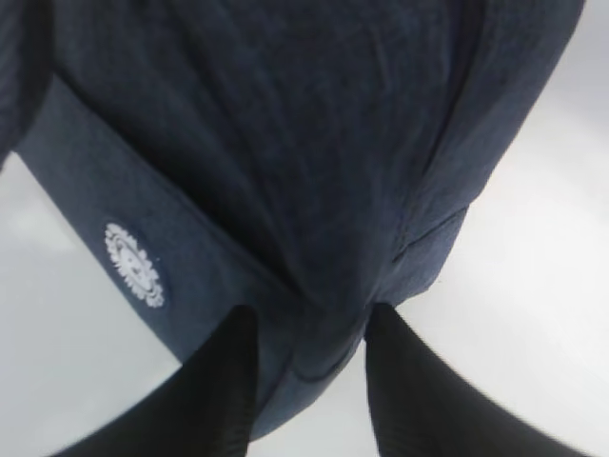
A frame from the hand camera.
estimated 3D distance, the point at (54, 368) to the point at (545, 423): 25.9 centimeters
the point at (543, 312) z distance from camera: 27.2 centimeters
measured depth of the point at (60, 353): 25.0 centimeters
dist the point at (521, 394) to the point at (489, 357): 2.4 centimeters
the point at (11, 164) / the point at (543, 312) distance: 33.1 centimeters
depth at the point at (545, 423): 24.9 centimeters
